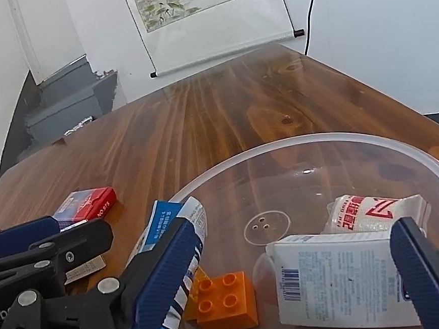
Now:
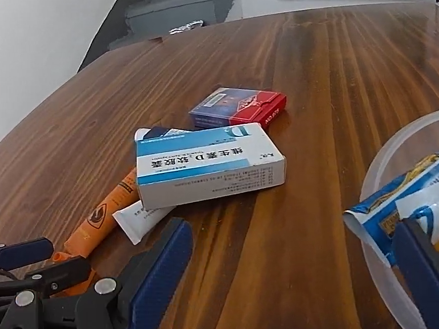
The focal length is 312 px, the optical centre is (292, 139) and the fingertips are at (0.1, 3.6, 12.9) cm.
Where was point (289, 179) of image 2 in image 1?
[108, 264]
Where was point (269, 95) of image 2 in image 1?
[100, 192]
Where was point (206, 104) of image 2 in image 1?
[60, 210]
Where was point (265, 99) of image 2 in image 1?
[96, 196]
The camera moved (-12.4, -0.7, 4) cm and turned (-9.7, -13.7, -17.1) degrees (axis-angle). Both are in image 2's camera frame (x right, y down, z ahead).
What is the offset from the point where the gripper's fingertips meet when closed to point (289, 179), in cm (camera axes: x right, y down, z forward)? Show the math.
In image 1: (108, 264)
Lens distortion: too large to triangulate
Depth by eye ≈ 24.4 cm
Right of the camera = (x − centre x) × depth / focal length = (289 − 292) × 24.4 / 312 = -0.2 cm
Down from the camera = (y − centre y) × depth / focal length = (179 − 139) × 24.4 / 312 = 3.1 cm
Offset = (right, down, depth) − fingertips = (-0.2, 3.1, 24.4) − (0.1, 3.6, 12.9) = (-0.3, -0.5, 11.5) cm
Between the fingers? no
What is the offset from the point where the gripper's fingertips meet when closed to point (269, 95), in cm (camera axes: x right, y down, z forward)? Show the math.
In image 1: (100, 192)
Lens distortion: too large to triangulate
Depth by eye ≈ 32.2 cm
Right of the camera = (x − centre x) × depth / focal length = (269 − 292) × 32.2 / 312 = -2.4 cm
Down from the camera = (y − centre y) × depth / focal length = (95 − 139) × 32.2 / 312 = -4.5 cm
Offset = (right, down, depth) − fingertips = (-2.4, -4.5, 32.2) − (0.1, 3.6, 12.9) = (-2.5, -8.1, 19.3) cm
Between the fingers? no
